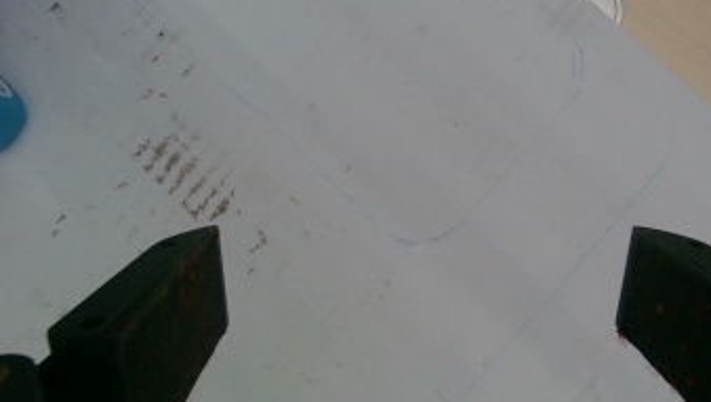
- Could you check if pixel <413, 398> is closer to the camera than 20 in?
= yes
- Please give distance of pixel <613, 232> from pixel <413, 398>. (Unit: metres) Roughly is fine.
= 0.20
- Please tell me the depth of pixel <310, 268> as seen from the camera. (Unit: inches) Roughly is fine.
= 14
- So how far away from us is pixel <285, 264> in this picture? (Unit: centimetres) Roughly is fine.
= 36
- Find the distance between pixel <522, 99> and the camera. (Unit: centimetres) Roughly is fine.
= 37
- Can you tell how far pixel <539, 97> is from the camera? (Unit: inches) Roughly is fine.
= 15
